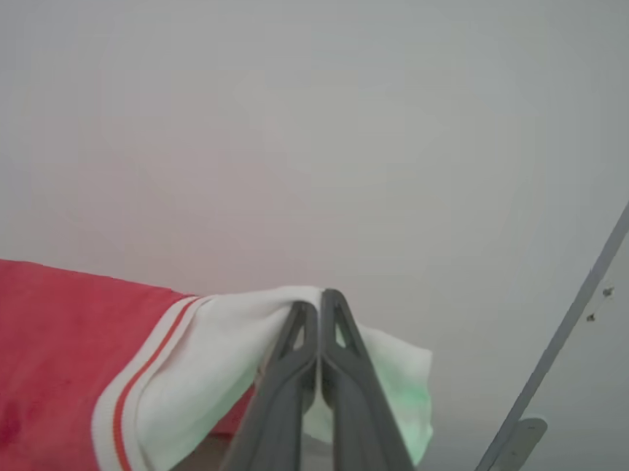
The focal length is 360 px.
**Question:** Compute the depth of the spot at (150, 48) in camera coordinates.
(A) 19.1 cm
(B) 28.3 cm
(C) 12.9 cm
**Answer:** B

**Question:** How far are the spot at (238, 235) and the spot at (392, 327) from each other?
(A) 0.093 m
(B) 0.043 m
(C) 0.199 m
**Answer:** C

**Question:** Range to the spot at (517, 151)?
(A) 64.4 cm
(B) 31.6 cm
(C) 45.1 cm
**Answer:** B

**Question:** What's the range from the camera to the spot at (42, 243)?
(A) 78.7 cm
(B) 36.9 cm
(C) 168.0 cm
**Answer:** B

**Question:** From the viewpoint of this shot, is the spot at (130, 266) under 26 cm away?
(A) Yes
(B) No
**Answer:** B

